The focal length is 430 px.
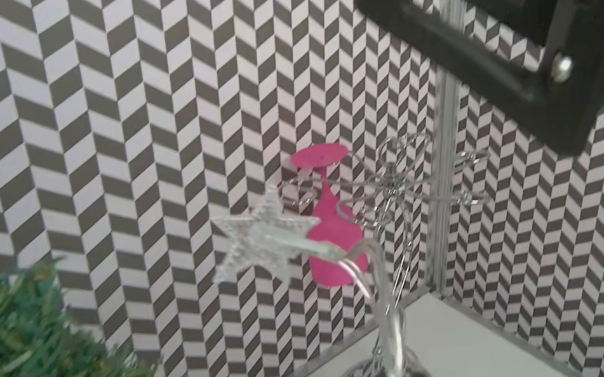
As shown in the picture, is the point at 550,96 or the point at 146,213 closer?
the point at 550,96

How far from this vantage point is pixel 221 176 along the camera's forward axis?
21.79 inches

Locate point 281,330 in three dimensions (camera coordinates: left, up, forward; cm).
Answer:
(2.2, -20.0, 69.0)

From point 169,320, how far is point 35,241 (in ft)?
0.588

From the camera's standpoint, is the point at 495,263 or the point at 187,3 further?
the point at 495,263

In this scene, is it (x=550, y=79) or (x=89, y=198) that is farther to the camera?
(x=89, y=198)

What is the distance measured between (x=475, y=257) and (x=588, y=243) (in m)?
0.229

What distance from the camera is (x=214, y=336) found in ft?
2.043

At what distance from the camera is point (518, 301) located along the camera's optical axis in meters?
0.751

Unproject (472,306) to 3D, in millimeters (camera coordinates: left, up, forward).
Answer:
(-351, -222, 848)

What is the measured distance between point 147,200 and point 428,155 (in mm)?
492

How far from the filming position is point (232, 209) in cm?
57.8

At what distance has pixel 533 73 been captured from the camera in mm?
119

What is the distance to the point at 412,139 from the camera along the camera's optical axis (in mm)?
739

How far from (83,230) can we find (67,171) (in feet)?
0.202

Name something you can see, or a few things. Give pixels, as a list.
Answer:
- string light [262,243]

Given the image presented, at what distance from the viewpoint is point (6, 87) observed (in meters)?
0.412

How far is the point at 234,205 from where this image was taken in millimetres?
578
